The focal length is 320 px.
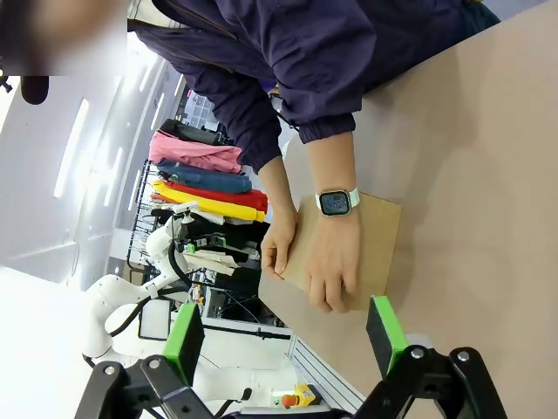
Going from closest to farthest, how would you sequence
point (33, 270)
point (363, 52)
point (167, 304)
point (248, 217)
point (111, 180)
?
point (363, 52), point (167, 304), point (248, 217), point (33, 270), point (111, 180)

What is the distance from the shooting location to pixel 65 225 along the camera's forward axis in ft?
10.592

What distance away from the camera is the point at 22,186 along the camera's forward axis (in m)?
2.062

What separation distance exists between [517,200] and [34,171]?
3182 millimetres

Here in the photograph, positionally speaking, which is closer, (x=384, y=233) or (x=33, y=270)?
(x=384, y=233)

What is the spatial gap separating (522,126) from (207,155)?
2054 mm

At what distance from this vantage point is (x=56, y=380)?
1.006m

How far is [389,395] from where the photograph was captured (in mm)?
79

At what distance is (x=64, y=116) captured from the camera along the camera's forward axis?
100.91 inches

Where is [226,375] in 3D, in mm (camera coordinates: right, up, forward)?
(-165, -494, 883)

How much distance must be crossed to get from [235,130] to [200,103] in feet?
24.394

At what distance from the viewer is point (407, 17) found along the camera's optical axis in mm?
447

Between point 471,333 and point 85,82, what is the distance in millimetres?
3757

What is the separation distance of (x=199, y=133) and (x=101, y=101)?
2322mm

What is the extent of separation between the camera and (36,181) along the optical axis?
2.305 metres

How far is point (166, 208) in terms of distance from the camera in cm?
198.5

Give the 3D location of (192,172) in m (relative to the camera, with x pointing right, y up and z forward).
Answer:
(-0.583, 0.290, 2.042)

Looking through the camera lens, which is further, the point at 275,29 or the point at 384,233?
the point at 384,233

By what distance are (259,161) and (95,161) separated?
13.534 ft

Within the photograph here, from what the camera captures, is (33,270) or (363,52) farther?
(33,270)

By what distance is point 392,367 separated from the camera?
9.9cm

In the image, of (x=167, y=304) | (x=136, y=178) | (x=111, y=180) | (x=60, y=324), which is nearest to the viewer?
(x=167, y=304)

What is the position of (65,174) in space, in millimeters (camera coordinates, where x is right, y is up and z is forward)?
(-2339, 456, 2884)
